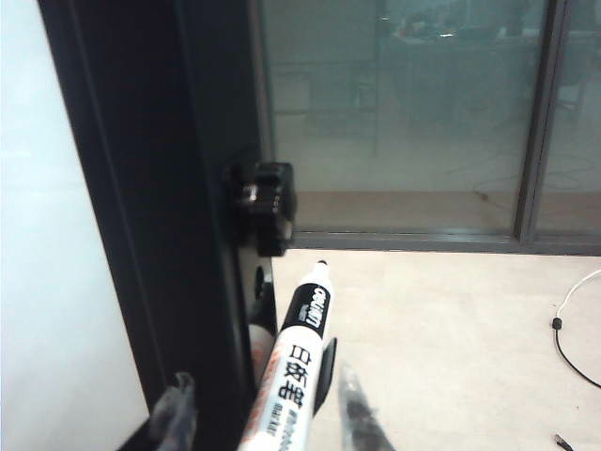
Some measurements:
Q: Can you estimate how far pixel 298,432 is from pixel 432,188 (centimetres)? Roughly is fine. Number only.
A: 177
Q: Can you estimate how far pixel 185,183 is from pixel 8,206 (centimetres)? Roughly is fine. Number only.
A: 40
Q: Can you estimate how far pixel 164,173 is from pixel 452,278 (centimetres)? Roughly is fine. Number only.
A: 170
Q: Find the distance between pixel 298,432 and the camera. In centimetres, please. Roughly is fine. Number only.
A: 10
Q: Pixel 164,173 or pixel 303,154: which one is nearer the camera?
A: pixel 164,173
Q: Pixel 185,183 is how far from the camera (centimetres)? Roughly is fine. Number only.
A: 8
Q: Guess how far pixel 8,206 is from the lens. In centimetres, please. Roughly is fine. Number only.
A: 39
